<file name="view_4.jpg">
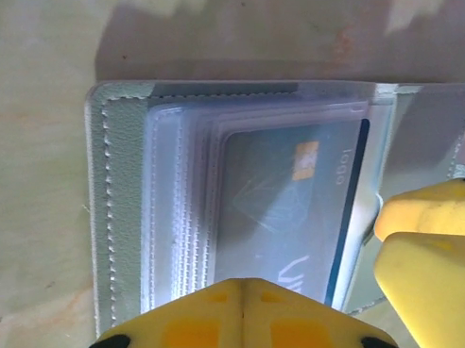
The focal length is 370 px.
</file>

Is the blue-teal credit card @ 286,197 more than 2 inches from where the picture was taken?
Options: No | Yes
Yes
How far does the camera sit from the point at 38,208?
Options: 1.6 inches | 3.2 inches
3.2 inches
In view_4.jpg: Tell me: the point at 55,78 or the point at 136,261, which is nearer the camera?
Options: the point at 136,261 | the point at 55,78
the point at 55,78
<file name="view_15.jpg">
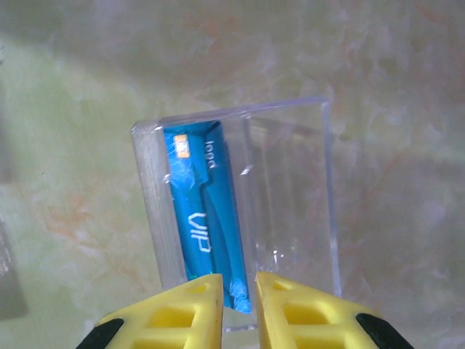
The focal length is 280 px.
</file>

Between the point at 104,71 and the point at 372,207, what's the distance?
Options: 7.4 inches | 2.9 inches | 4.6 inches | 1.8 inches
7.4 inches
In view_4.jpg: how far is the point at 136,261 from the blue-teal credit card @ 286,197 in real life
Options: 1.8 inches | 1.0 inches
1.8 inches
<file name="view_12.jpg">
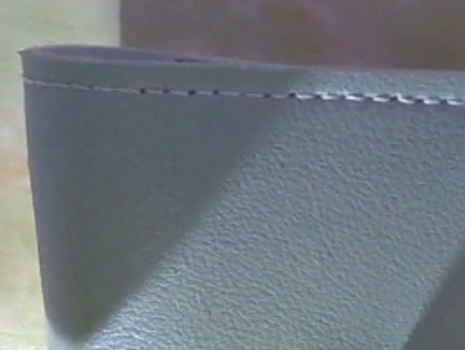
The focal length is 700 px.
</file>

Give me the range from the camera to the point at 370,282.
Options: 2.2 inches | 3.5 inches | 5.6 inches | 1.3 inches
3.5 inches
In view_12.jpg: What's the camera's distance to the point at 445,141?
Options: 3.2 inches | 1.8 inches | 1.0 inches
3.2 inches
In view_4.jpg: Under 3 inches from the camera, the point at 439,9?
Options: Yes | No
No
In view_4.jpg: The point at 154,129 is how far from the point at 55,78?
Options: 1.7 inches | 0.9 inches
0.9 inches
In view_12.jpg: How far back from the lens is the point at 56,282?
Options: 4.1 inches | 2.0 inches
4.1 inches
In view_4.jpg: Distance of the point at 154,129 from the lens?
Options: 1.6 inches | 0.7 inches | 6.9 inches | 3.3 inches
3.3 inches
